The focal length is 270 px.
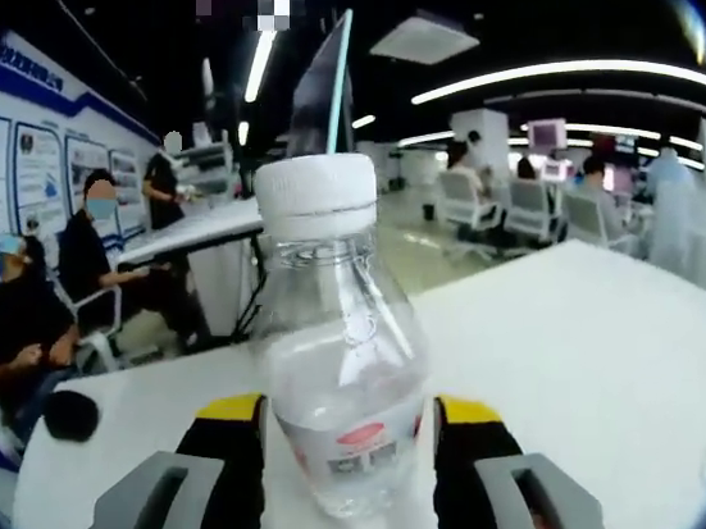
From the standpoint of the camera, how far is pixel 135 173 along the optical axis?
2839 mm

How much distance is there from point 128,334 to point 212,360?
1.715 meters

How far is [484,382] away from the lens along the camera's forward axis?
0.207 m

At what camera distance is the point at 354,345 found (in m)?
0.069

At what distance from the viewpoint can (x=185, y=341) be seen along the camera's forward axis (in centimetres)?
143.7

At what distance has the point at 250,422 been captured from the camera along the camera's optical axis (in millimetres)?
75

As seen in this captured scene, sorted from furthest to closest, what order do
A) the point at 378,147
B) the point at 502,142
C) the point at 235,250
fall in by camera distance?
1. the point at 378,147
2. the point at 502,142
3. the point at 235,250

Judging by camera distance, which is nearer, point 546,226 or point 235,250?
point 235,250

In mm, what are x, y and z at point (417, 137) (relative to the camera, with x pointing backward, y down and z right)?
(-4752, -2454, 1238)

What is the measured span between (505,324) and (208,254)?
4.984 feet

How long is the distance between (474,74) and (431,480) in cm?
464.9

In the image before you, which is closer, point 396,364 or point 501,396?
point 396,364

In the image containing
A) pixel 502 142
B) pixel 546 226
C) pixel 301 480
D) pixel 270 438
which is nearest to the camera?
pixel 301 480

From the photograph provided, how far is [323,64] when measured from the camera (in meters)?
0.301

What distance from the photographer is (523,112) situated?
12.761 ft

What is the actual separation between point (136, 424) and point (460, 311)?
39.3 cm

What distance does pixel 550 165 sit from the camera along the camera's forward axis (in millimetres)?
2333

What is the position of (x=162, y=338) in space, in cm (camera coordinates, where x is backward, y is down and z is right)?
(-144.5, 48.1, -127.7)

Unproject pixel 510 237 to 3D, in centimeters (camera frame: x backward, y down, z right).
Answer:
(-236.1, -28.3, 155.3)

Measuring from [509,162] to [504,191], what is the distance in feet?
8.344

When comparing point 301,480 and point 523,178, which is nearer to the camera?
point 301,480

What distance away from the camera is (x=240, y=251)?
1444 mm

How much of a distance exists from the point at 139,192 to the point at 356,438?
14.377 ft
